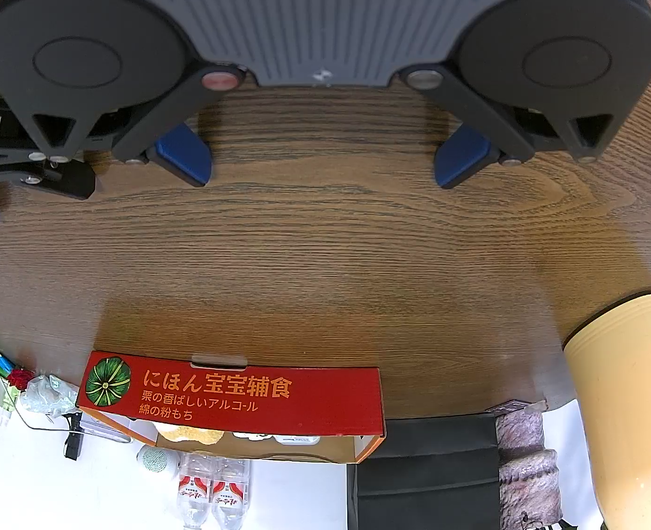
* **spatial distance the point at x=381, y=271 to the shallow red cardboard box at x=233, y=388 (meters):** 0.20
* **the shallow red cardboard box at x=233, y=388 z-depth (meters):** 0.32
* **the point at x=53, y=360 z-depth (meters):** 0.38
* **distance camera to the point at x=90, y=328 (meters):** 0.29
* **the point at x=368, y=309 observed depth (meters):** 0.25
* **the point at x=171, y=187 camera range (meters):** 0.16
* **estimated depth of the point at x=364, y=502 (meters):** 0.43
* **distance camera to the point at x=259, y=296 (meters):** 0.24
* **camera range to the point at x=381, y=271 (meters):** 0.22
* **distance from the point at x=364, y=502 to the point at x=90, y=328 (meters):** 0.43
